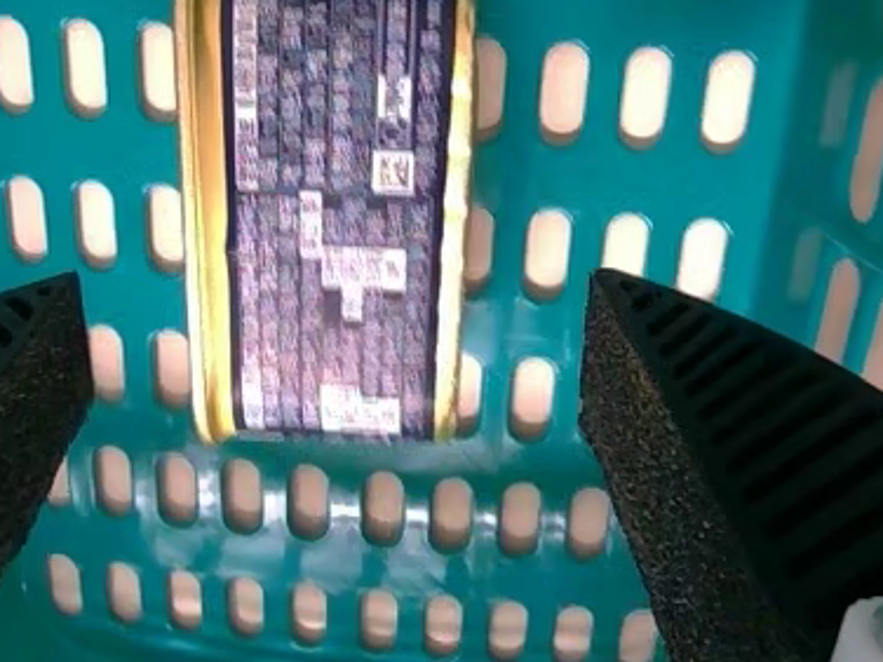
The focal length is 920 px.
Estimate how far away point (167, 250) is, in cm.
22.3
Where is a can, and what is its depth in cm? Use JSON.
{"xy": [344, 188], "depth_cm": 16.0}
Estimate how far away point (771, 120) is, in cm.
20.3
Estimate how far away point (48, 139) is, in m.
0.21
